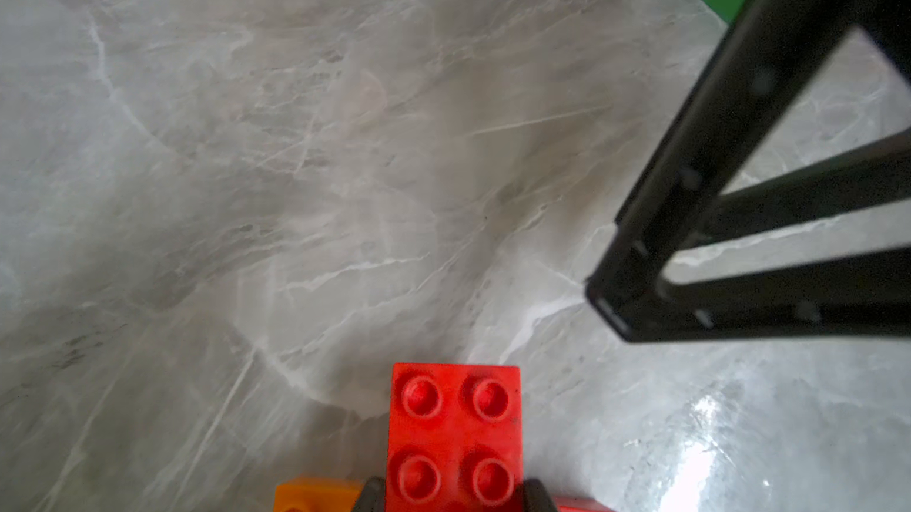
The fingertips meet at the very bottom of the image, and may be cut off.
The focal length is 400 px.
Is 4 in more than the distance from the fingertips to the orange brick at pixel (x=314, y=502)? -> Yes
